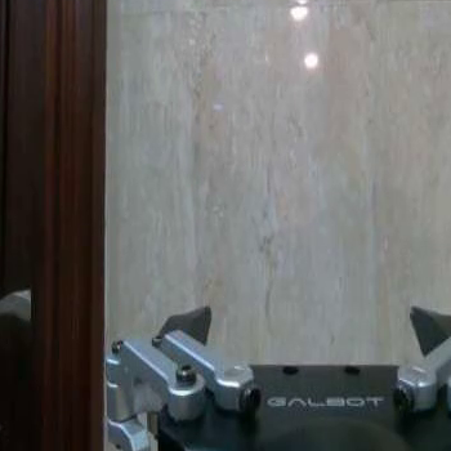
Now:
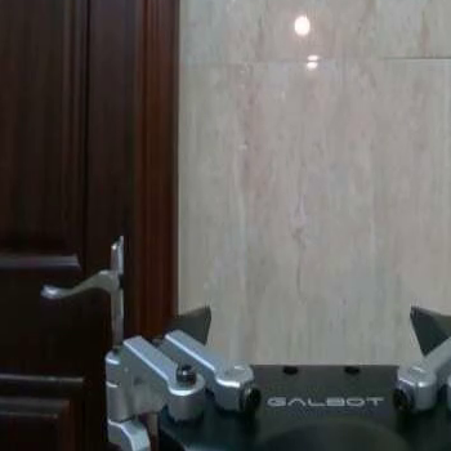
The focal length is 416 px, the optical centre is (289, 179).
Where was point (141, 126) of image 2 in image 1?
[53, 97]
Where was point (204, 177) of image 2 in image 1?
[140, 166]
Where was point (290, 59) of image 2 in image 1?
[257, 4]
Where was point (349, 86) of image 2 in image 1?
[339, 39]
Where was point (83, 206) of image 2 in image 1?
[1, 206]
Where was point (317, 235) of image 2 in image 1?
[294, 246]
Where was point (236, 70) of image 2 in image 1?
[183, 19]
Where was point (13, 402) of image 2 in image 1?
out of view
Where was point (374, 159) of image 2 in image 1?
[373, 140]
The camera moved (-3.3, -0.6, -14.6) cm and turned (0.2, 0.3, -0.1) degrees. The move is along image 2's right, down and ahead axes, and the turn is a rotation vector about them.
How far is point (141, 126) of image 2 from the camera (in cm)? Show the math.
Match in image 1: (53, 97)
Lens distortion: small, but non-square pixels can throw off triangulation
Estimated depth: about 53.2 cm
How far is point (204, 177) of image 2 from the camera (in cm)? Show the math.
Match in image 1: (140, 166)
Lens distortion: small
Without the rotation = (140, 166) rotated by (-0.2, -0.3, 0.1) degrees = (138, 167)
Shift in x = 138 - 204 = -66 px
Pixels from centre = 138 - 289 = -151 px
Depth = (focal length * move right - pixels from centre * move ahead) / shift = (416 * (-3.3) - (-151) * (-14.6)) / (-66) = (-1372.8 - 2204.6) / (-66) = -3577.4 / (-66) = 54.2 cm
